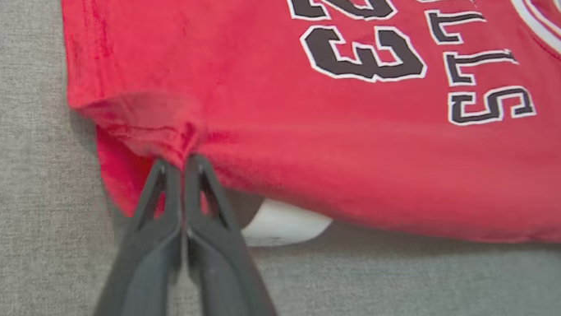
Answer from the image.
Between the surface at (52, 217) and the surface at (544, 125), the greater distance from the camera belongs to the surface at (544, 125).
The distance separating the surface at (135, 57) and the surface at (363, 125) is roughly 12.6 centimetres.
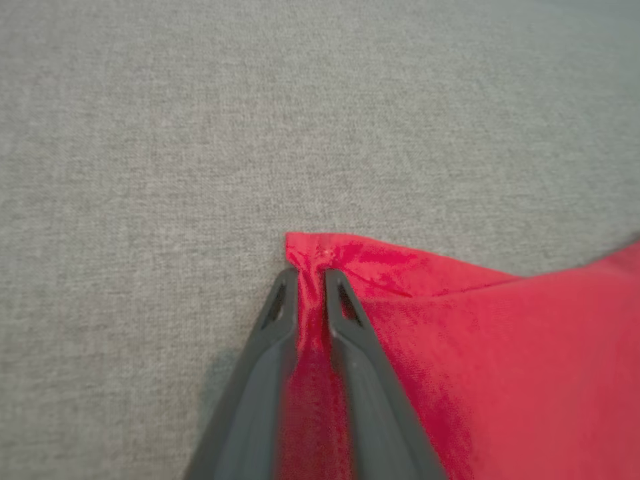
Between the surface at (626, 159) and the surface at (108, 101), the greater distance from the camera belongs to the surface at (626, 159).
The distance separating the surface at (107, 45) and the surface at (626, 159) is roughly 24.9 centimetres.
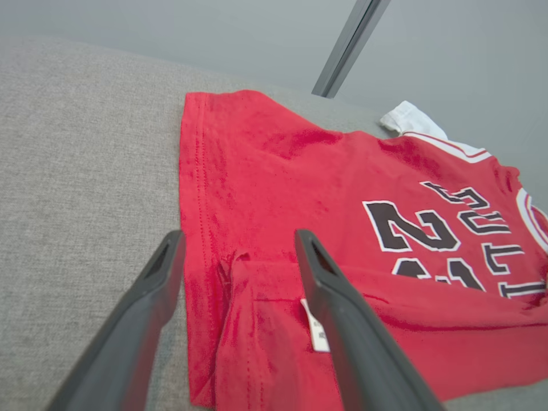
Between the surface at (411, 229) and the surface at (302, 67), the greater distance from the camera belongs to the surface at (302, 67).
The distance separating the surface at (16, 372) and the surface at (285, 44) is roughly 65.0 centimetres.
